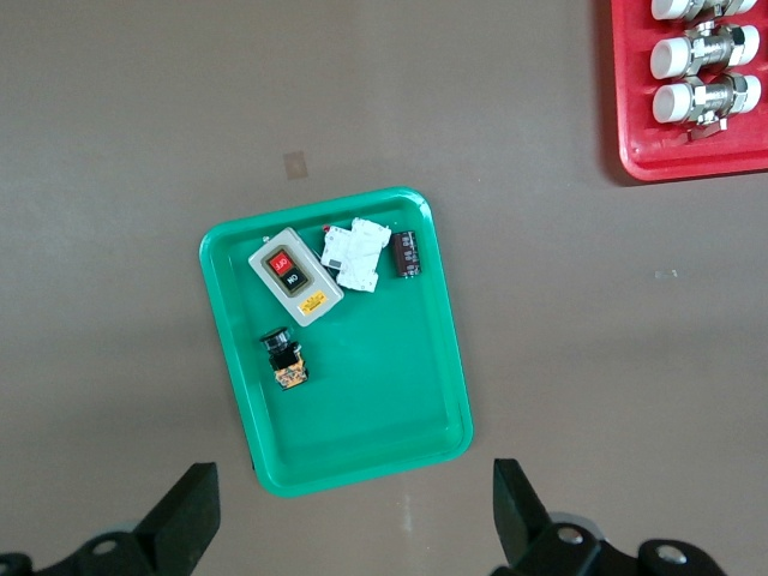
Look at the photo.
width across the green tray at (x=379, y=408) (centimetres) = 26.2
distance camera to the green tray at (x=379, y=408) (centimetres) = 57.3
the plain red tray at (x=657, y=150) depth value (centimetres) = 56.0
